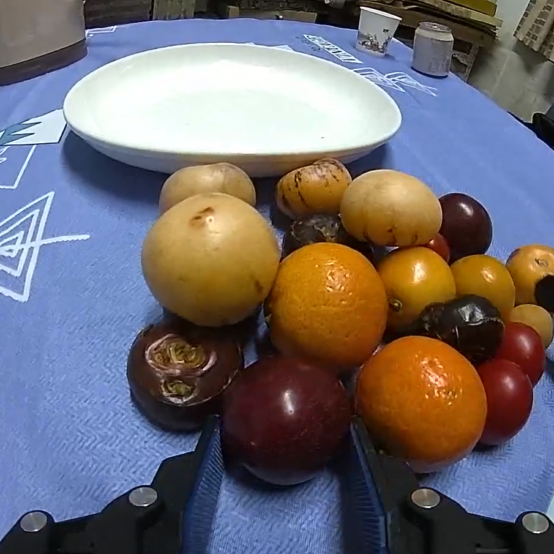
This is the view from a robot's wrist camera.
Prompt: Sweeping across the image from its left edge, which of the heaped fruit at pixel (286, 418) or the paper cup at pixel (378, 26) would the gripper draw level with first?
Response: the heaped fruit

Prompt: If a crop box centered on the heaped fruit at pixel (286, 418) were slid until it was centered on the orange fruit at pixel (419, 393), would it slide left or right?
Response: right

